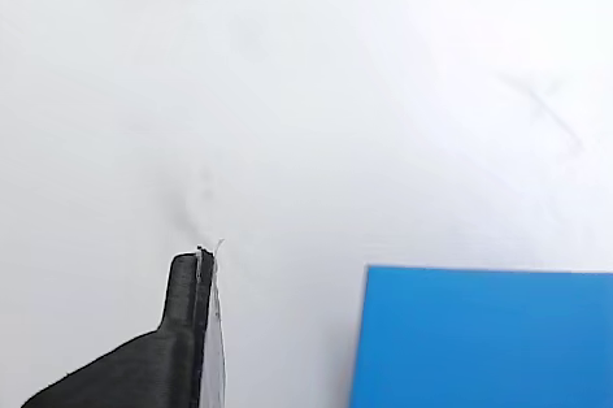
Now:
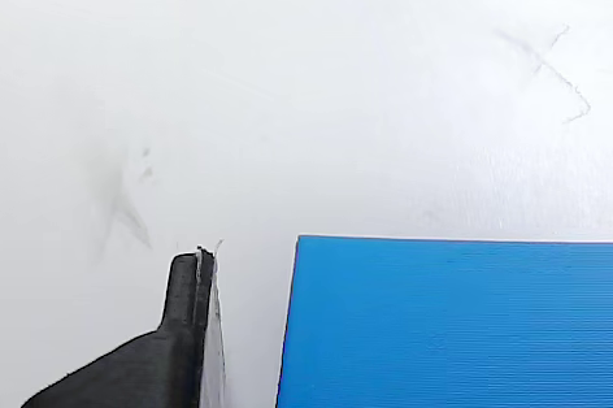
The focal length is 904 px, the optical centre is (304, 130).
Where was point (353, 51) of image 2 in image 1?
[387, 111]
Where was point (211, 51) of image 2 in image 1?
[265, 107]
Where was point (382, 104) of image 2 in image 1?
[411, 158]
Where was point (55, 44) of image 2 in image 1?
[123, 94]
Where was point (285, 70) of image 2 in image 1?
[329, 126]
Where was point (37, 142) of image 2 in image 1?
[112, 181]
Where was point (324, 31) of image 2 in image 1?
[361, 93]
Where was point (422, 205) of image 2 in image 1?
[444, 244]
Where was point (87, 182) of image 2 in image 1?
[160, 218]
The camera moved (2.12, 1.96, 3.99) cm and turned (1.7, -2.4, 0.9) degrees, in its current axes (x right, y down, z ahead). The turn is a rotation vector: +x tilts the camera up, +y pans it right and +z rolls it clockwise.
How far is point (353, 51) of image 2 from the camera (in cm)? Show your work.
Same point in image 1: (387, 111)
Lens distortion: small
With the camera's turn undone = (387, 111) rotated by (-1.7, 2.4, -0.9) degrees = (425, 136)
Disparity in y = 136 - 51 = 85 px
Pixels from centre = 136 - 130 = 6 px
Depth = (focal length · move down - pixels from centre · move ahead) / disparity = (904 · 1.96 - 6 · 3.99) / 85 = (1771.84 - 23.94) / 85 = 1747.9 / 85 = 20.6 cm
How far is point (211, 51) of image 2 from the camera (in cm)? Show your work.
Same point in image 1: (265, 107)
Lens distortion: small
With the camera's turn undone = (265, 107) rotated by (-1.7, 2.4, -0.9) degrees = (303, 134)
Disparity in x = 303 - 211 = 92 px
Pixels from centre = 303 - 304 = -1 px
Depth = (focal length · move right - pixels from centre · move ahead) / disparity = (904 · 2.12 - (-1) · 3.99) / 92 = (1916.48 - (-3.99)) / 92 = 1920.47 / 92 = 20.9 cm
